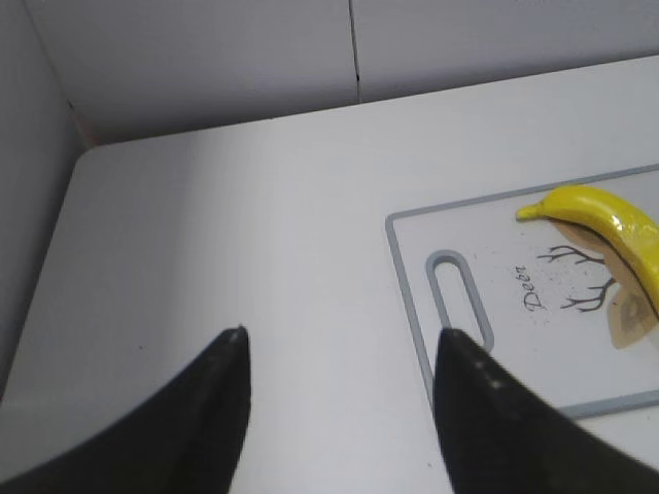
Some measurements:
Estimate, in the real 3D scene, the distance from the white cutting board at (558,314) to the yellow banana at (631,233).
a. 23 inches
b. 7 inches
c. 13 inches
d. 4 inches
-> d
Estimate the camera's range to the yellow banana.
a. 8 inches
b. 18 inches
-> b
